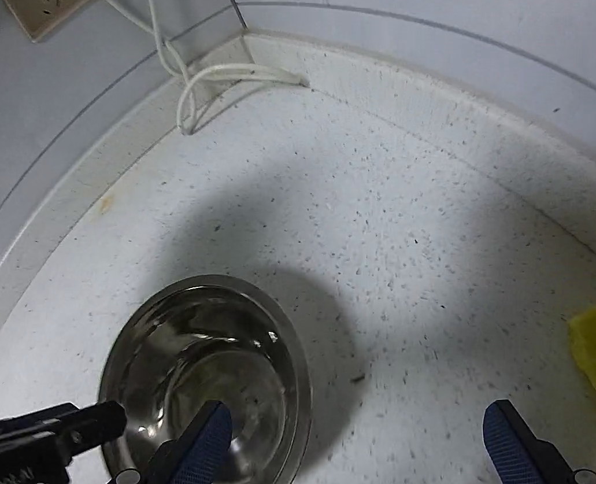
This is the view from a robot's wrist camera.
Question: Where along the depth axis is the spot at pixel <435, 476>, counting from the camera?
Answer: 10.6 cm

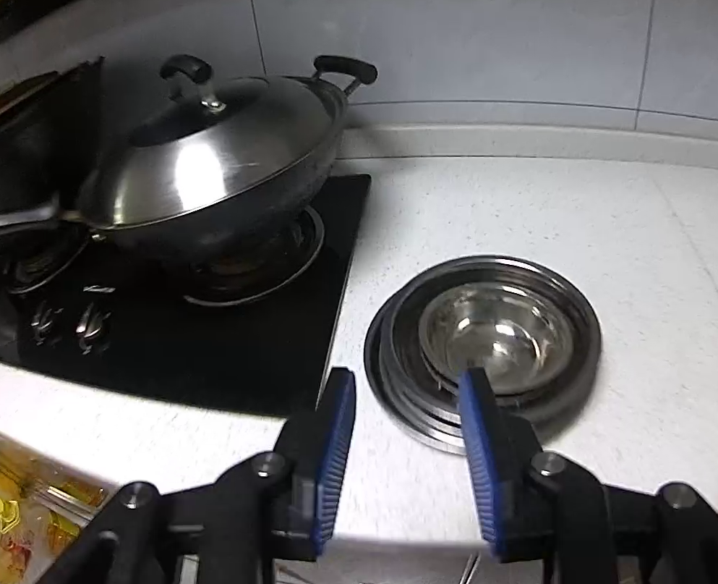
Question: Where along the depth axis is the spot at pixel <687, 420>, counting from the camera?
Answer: 27.0 cm

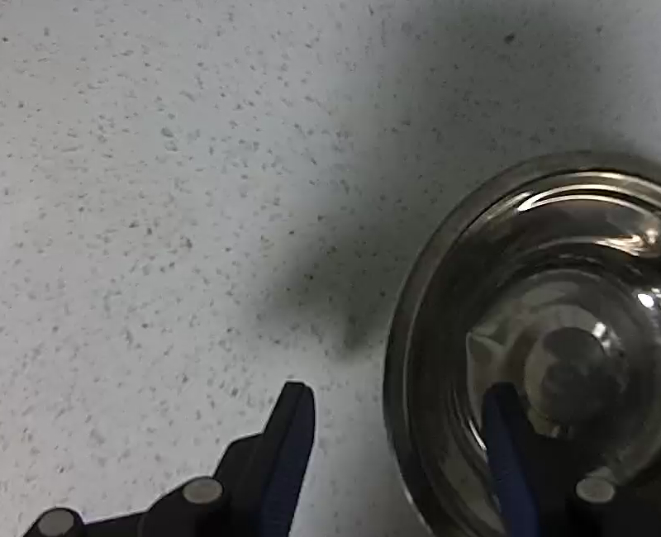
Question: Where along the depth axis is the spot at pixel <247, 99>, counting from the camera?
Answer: 16.3 cm

